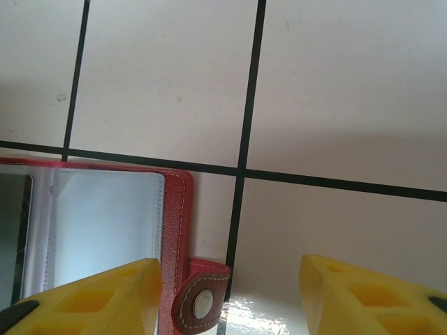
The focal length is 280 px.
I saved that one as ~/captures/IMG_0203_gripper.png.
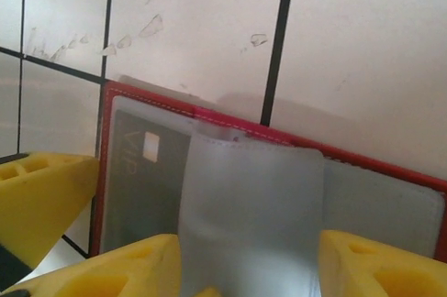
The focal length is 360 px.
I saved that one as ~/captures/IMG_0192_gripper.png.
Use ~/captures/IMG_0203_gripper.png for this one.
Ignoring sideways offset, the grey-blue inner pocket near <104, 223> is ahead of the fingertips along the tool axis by 4 cm.
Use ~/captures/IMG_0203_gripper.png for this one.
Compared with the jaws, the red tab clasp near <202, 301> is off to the left.
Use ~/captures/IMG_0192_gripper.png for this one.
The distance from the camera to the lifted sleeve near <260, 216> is 11 cm.
